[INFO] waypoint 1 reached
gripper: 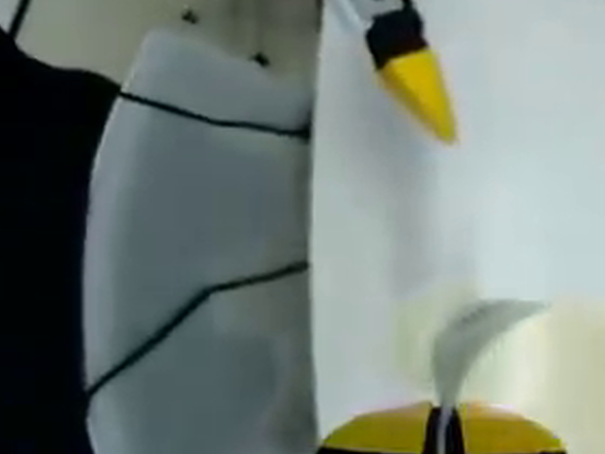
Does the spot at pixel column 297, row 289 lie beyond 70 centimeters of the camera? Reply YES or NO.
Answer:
NO.
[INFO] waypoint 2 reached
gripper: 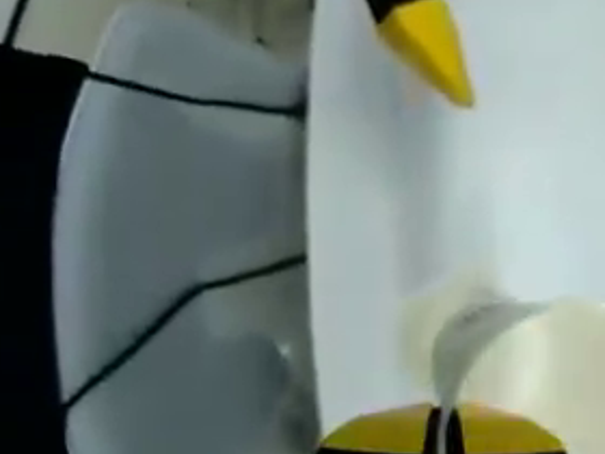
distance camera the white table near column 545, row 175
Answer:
Roughly 30.2 centimeters.
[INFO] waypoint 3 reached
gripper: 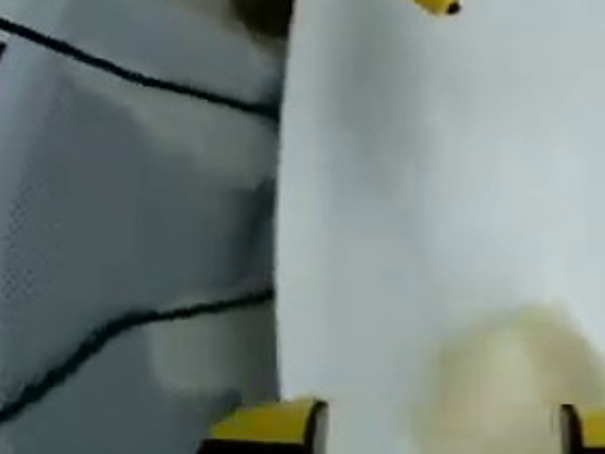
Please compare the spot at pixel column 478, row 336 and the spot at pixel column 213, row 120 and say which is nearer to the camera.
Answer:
The spot at pixel column 478, row 336.
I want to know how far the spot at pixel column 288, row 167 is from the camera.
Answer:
Roughly 28.3 centimeters.
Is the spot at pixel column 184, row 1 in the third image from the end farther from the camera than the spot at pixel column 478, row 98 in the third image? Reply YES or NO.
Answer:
YES.
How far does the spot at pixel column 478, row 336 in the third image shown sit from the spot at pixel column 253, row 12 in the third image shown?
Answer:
Roughly 121.7 centimeters.
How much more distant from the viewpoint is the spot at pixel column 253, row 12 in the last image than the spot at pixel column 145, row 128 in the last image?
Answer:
Roughly 96.3 centimeters.
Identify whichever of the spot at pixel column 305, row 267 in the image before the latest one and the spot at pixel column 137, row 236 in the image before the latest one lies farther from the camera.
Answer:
The spot at pixel column 305, row 267 in the image before the latest one.
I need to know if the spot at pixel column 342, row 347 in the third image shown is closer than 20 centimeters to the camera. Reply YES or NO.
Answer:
NO.
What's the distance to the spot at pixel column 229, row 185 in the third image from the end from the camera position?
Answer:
Roughly 36.7 centimeters.
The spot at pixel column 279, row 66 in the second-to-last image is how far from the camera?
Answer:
Roughly 35.2 centimeters.
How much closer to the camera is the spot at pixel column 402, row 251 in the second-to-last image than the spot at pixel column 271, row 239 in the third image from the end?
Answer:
7.1 centimeters.
